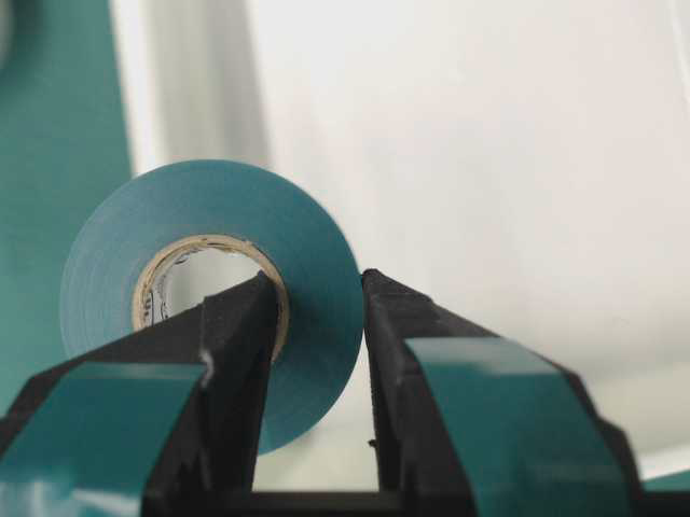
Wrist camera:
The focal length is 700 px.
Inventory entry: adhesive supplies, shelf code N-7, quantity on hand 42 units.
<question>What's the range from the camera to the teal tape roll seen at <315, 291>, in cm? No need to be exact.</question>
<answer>approx. 15 cm</answer>
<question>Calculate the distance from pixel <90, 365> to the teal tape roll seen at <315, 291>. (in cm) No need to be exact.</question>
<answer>approx. 6 cm</answer>
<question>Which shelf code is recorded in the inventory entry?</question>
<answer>N-7</answer>
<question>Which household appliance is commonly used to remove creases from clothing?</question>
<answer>An iron</answer>
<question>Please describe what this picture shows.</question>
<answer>A gripper with black and teal fingers is positioned at a roll of teal tape, with a white surface and a teal area behind it.</answer>
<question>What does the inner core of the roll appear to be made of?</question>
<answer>Cardboard</answer>
